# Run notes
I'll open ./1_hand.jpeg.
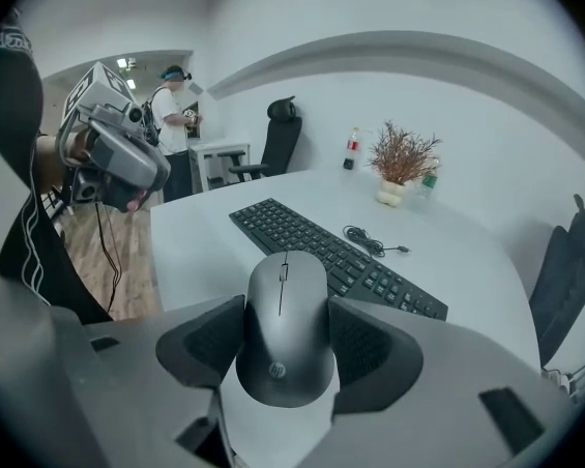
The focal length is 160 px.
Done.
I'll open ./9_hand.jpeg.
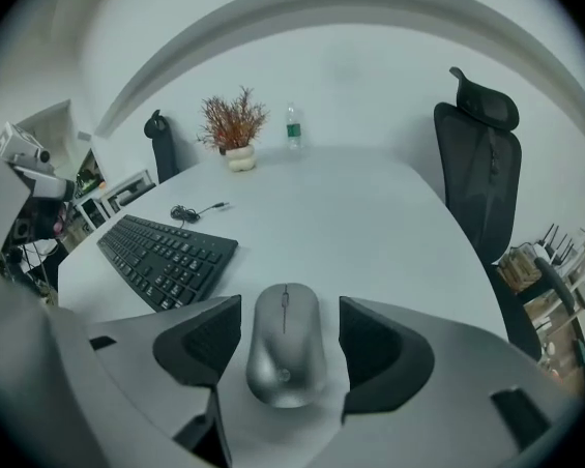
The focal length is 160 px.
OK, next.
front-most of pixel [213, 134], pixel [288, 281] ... Pixel [288, 281]
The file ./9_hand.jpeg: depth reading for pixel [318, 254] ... 20.1 cm
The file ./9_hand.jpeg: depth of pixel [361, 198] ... 29.6 cm
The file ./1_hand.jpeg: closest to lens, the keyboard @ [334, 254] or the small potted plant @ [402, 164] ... The keyboard
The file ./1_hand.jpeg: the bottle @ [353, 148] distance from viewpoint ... 78.4 cm
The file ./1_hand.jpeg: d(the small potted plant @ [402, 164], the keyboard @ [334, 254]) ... 39.6 cm
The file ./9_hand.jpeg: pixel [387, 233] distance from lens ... 21.5 cm
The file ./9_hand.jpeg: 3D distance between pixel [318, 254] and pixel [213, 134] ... 51.9 cm
